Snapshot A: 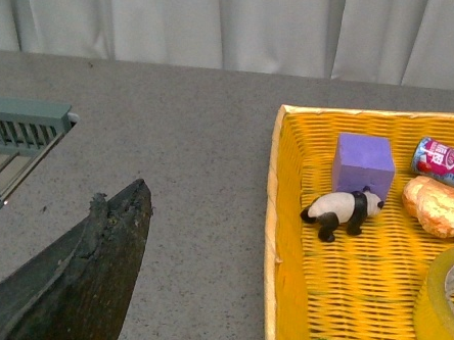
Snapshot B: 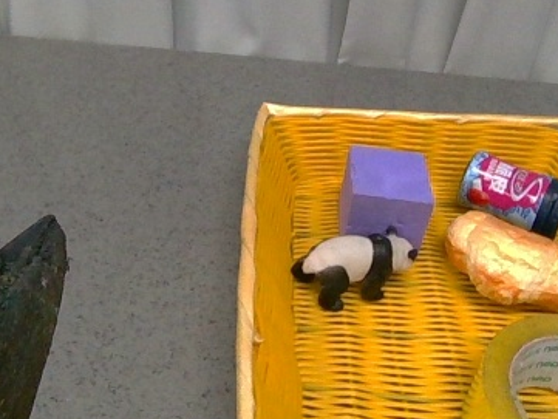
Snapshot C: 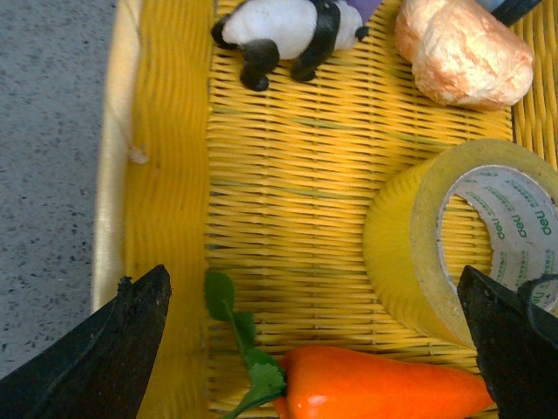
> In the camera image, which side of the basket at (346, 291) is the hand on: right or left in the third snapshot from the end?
left
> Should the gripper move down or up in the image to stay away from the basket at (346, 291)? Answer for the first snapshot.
up
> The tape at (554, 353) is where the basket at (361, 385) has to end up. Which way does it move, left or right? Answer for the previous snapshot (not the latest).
right
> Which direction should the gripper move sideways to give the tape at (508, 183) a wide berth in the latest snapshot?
left
